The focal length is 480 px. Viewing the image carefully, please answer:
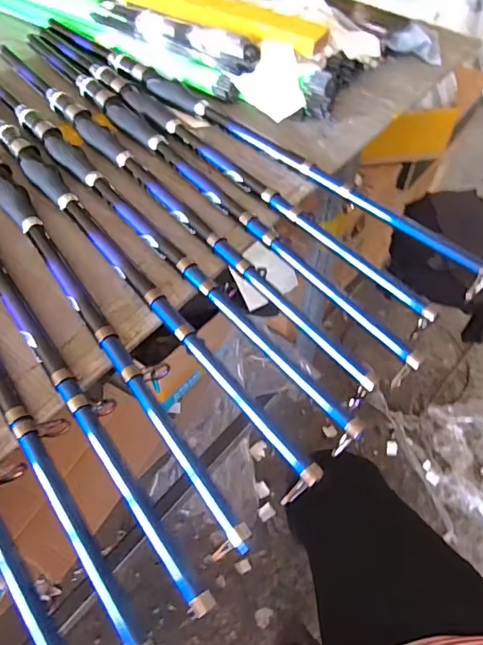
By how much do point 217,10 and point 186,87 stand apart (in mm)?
114

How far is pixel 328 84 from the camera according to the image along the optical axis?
0.598m

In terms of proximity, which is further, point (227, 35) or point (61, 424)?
point (227, 35)

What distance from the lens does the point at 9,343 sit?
1.417 feet

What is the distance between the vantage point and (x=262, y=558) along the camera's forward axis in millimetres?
1055

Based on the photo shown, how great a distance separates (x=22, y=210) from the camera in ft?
1.669

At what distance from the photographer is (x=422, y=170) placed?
130.4 cm

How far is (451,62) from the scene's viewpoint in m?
0.697

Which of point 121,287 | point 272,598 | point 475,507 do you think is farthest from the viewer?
point 475,507

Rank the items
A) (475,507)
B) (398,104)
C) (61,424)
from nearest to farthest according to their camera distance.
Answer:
(61,424) < (398,104) < (475,507)

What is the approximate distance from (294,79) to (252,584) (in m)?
0.956

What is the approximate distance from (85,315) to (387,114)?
0.460 metres

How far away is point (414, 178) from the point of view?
1.290 metres

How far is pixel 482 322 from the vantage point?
95.0cm

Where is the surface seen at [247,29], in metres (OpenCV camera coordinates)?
(0.007, -0.372, 0.633)

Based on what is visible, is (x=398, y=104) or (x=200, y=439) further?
(x=200, y=439)

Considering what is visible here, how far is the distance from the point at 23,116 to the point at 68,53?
6.14 inches

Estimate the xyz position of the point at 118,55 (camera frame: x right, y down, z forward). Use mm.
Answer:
(-172, -369, 679)

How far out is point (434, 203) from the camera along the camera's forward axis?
1031mm

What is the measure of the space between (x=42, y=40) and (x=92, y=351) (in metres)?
0.552

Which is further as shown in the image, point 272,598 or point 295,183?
point 272,598

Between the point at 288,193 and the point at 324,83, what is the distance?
150 millimetres

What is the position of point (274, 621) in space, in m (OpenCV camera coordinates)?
(0.068, 0.626, 0.961)
